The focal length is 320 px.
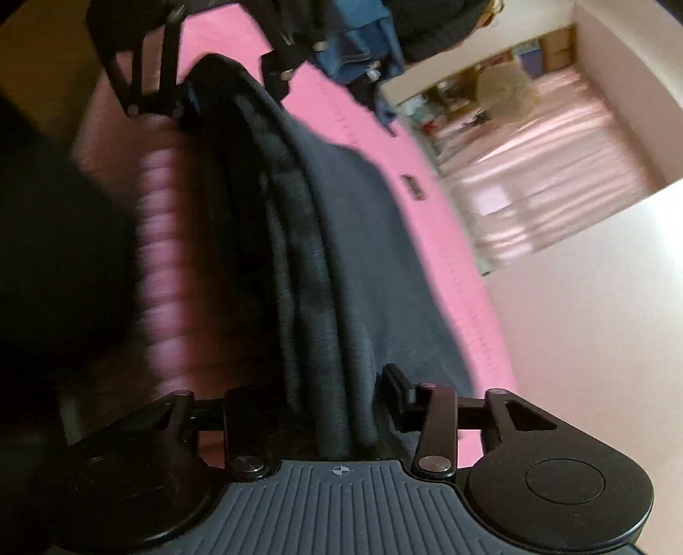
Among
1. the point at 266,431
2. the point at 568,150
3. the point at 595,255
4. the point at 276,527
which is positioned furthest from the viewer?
the point at 568,150

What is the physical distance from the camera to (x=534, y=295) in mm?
1163

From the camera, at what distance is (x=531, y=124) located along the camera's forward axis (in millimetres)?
1861

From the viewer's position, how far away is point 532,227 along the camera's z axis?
1.789 meters

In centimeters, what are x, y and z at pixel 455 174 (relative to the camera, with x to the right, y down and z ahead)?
(84.2, -92.7, 217.7)

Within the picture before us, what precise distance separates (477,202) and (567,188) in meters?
0.690

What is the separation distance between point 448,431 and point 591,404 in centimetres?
143.6

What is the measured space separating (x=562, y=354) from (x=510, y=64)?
191.9 centimetres

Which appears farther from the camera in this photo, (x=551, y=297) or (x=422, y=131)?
(x=422, y=131)

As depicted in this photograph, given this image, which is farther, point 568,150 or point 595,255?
point 568,150

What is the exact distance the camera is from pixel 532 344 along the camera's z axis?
115.7 cm

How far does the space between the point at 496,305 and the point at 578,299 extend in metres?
0.375

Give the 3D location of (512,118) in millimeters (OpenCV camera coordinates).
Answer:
(1186, -1252, 1742)

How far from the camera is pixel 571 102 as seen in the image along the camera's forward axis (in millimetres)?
1655

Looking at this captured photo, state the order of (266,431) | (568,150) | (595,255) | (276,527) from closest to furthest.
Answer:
1. (276,527)
2. (266,431)
3. (595,255)
4. (568,150)

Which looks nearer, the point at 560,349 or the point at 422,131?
the point at 560,349

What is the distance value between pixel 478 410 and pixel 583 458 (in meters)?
0.037

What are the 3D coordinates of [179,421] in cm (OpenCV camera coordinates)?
(-4.3, 3.2, 7.0)

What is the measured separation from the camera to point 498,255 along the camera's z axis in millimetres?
1866

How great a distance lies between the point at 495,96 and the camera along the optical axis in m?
1.686

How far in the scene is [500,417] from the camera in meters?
0.073

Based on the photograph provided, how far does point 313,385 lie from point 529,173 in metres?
2.398

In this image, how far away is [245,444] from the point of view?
6.5 centimetres
